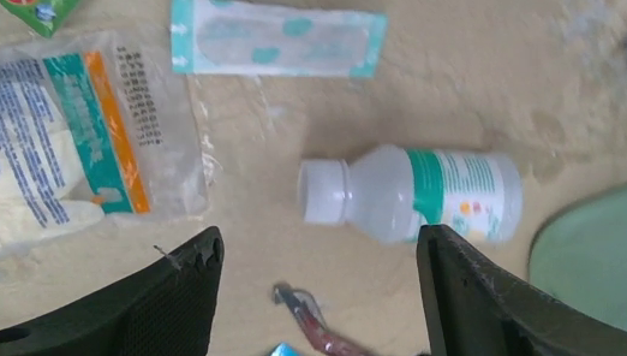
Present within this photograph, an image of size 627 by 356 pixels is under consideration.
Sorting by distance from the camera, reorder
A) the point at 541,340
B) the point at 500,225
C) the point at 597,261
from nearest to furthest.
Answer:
the point at 541,340
the point at 500,225
the point at 597,261

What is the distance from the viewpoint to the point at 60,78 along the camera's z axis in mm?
211

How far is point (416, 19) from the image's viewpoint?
224 millimetres

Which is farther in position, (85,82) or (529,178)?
(529,178)

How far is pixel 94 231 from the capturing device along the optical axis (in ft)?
0.847

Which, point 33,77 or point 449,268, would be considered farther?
point 33,77

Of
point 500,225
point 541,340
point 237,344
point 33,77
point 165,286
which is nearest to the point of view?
point 541,340

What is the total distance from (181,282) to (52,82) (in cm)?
13.7

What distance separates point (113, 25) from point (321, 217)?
0.115 metres

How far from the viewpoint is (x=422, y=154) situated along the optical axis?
23.3 centimetres

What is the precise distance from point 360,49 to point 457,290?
137mm

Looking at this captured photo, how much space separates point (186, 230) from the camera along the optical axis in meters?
0.264

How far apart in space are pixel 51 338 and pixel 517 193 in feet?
0.662

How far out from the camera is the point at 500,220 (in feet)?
0.757

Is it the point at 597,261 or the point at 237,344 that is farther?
the point at 237,344

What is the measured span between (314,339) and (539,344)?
25.7cm

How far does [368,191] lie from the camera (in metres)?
0.224

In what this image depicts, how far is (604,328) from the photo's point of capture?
78 millimetres

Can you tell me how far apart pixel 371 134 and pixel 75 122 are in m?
0.131

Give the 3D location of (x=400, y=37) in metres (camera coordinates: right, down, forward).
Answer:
(0.040, -0.063, 0.227)

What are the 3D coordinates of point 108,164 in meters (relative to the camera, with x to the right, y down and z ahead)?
(-0.089, -0.006, 0.233)

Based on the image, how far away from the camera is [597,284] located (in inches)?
9.88

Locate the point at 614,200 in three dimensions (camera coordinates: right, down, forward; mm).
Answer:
(174, 13, 284)
